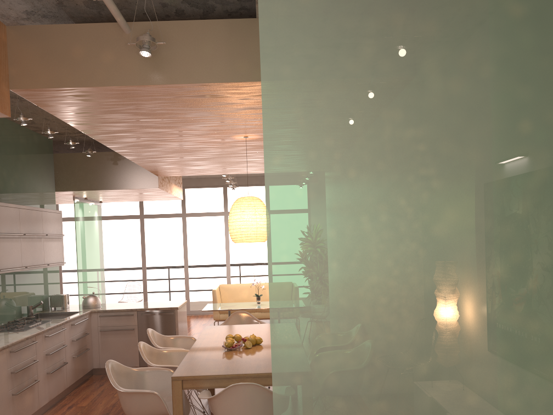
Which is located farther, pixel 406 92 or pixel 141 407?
pixel 141 407

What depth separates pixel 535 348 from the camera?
206cm

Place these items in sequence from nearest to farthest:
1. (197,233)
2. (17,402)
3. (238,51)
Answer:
(238,51) < (17,402) < (197,233)

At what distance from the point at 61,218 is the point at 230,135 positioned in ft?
10.5

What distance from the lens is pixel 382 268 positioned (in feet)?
6.78

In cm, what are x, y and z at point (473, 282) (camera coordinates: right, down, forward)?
(85, 32, 207)

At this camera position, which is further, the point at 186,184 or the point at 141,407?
the point at 186,184

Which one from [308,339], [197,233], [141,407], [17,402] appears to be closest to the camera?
[308,339]

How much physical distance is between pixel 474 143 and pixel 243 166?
474cm

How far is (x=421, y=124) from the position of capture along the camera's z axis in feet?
6.93

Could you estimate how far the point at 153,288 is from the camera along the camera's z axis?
11619mm

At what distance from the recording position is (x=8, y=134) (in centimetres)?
611

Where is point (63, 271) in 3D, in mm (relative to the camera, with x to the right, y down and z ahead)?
(-5172, 1548, 11603)

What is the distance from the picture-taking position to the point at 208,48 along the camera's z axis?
10.5ft

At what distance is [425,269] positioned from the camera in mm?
2071

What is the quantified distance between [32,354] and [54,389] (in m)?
0.69

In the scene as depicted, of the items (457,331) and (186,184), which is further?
(186,184)

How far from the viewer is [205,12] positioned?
3558 millimetres

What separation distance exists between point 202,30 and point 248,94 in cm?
51

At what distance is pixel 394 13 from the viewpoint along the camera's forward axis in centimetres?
214

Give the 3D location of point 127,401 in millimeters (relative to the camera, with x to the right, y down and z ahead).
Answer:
(-1130, 1456, 3526)

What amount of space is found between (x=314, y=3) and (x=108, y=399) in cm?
496

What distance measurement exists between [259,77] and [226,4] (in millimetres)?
657
